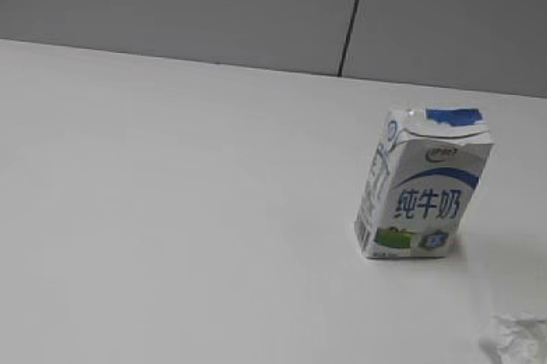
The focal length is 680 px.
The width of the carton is 7.2 centimeters.
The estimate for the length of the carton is 11.3 centimeters.
